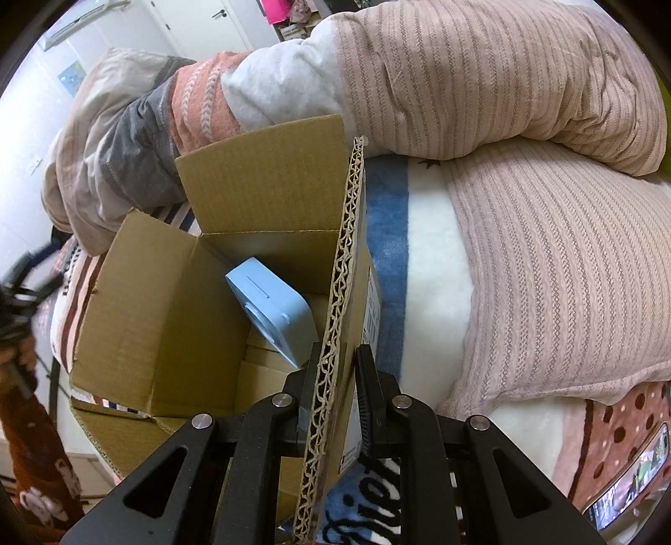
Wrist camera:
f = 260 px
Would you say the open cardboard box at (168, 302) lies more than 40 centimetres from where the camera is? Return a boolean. false
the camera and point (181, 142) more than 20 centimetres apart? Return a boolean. true
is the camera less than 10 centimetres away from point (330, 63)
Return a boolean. false
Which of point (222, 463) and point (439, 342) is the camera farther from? point (439, 342)
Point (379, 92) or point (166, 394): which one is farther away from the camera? point (379, 92)
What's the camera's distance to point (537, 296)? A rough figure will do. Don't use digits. thirteen centimetres
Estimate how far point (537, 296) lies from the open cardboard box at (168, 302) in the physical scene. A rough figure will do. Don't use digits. twenty-six centimetres
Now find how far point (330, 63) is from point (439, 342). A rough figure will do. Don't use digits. twenty-seven centimetres
